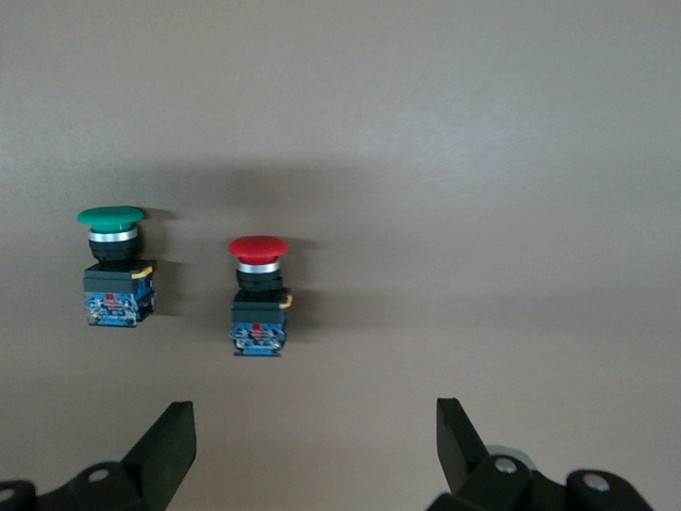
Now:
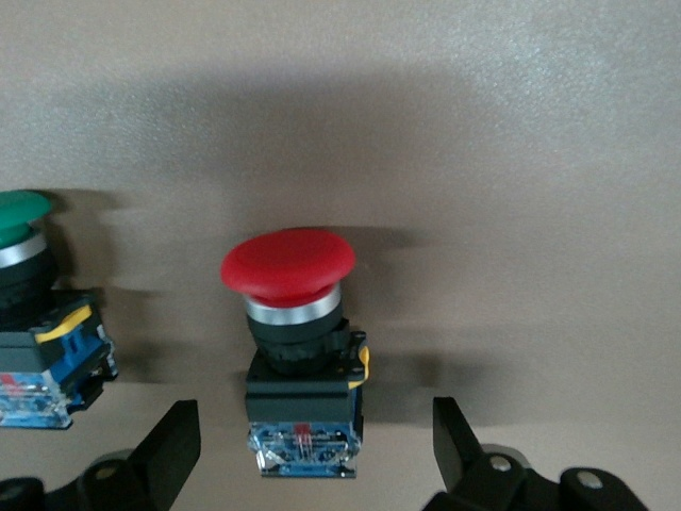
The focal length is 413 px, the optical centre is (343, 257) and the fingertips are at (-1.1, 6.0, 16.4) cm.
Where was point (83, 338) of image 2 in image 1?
[145, 284]
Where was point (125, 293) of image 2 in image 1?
[168, 263]
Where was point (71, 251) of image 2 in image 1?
[143, 240]
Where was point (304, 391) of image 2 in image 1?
[259, 307]
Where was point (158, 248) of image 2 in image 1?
[190, 241]
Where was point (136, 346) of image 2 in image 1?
[168, 293]
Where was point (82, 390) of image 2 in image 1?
[140, 311]
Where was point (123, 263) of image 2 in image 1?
[170, 247]
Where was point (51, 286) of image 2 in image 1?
[134, 256]
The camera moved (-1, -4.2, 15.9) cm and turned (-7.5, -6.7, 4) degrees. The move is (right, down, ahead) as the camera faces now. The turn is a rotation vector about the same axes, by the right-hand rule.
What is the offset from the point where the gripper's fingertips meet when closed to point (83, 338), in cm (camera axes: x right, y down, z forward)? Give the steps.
Same point in image 1: (145, 284)
Lens distortion: small
Corrected for the turn = (145, 284) rotated by (7.5, 6.7, -4) degrees = (202, 241)
Disparity in x = 202 − 83 = 119 px
Pixels from centre = 202 − 343 = -141 px
Depth = (focal length × move right − pixels from centre × move ahead) / disparity = (413 × (-1) − (-141) × 15.9) / 119 = (-413 − (-2241.9)) / 119 = 1828.9 / 119 = 15.4 cm
Right of the camera = (x − centre x) × depth / focal length = (83 − 343) × 15.4 / 413 = -9.7 cm
Down from the camera = (y − centre y) × depth / focal length = (338 − 257) × 15.4 / 413 = 3.0 cm
From the fingertips = (right, down, depth) − fingertips = (-9.7, 3.0, 15.4) − (-1.1, 6.0, 16.4) = (-8.6, -3.0, -1.0) cm
Would closing now pinch that exact spot? no
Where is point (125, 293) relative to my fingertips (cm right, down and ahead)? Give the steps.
Same point in image 1: (168, 263)
Lens distortion: small
Corrected for the turn = (168, 263) rotated by (7.5, 6.7, -4) degrees = (221, 220)
Disparity in x = 221 − 125 = 96 px
Pixels from centre = 221 − 343 = -122 px
Depth = (focal length × move right − pixels from centre × move ahead) / disparity = (413 × (-1) − (-122) × 15.9) / 96 = (-413 − (-1939.8)) / 96 = 1526.8 / 96 = 15.9 cm
Right of the camera = (x − centre x) × depth / focal length = (125 − 343) × 15.9 / 413 = -8.4 cm
Down from the camera = (y − centre y) × depth / focal length = (293 − 257) × 15.9 / 413 = 1.4 cm
From the fingertips = (right, down, depth) − fingertips = (-8.4, 1.4, 15.9) − (-1.1, 6.0, 16.4) = (-7.3, -4.6, -0.5) cm
Would closing now pinch that exact spot? no
